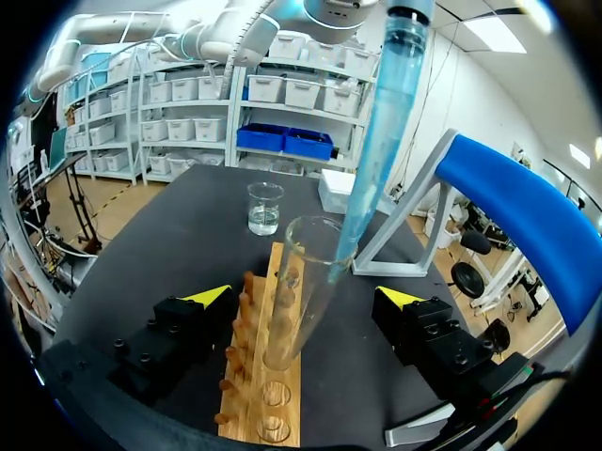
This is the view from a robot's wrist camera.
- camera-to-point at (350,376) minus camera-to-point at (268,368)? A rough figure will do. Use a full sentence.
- The point at (350,376) sits deeper in the scene than the point at (268,368), by 0.06 meters.
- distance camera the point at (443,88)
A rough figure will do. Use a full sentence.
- The estimated depth of the point at (443,88) from the camera is 1.66 meters.
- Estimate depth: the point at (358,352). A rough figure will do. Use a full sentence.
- The image puts the point at (358,352) at a depth of 0.21 meters.
